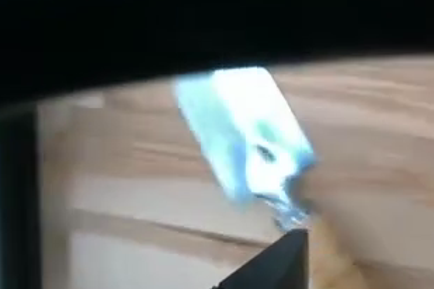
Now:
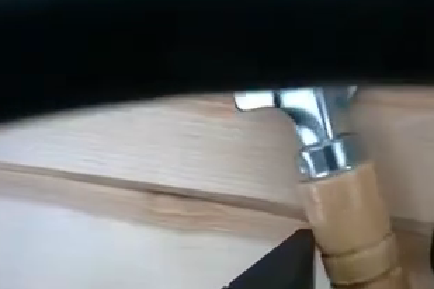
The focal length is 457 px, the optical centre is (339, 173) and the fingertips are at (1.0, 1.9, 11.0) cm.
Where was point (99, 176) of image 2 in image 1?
[182, 227]
